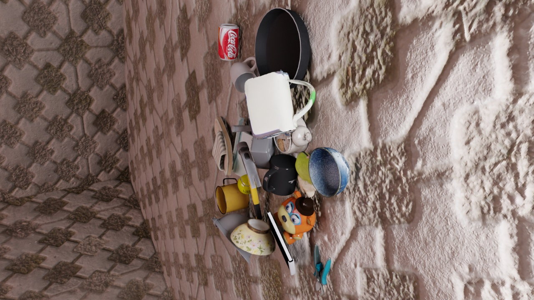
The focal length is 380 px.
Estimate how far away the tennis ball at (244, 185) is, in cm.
126.7
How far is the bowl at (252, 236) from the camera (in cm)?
117.1
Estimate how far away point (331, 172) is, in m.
0.833
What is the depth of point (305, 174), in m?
0.949
